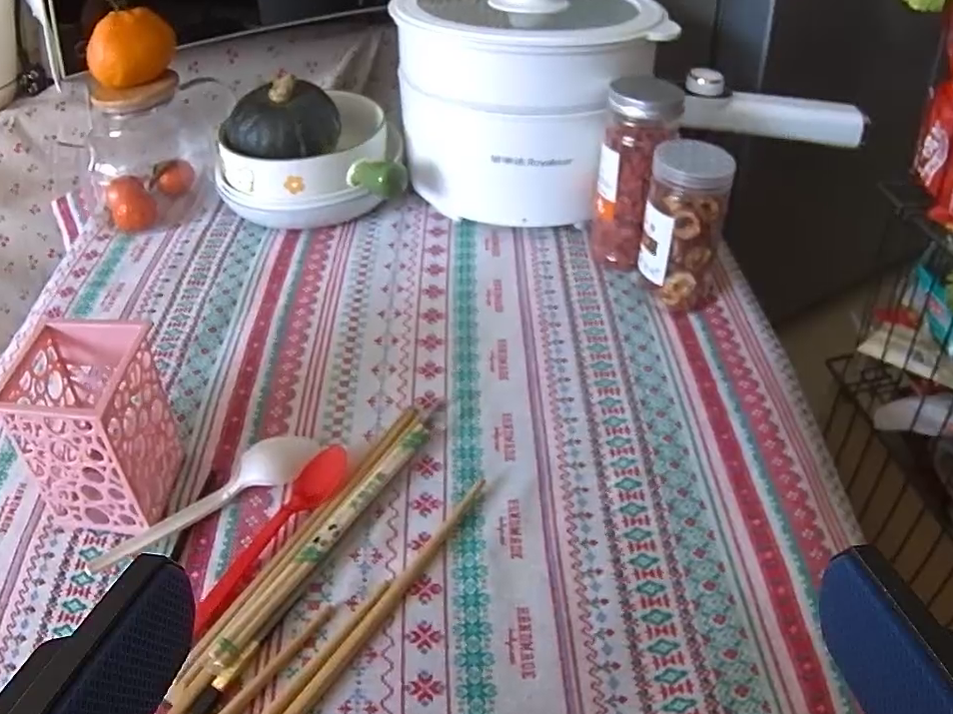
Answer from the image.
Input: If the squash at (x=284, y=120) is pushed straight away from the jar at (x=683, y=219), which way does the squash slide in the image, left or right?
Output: left
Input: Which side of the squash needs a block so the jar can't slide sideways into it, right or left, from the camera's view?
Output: right
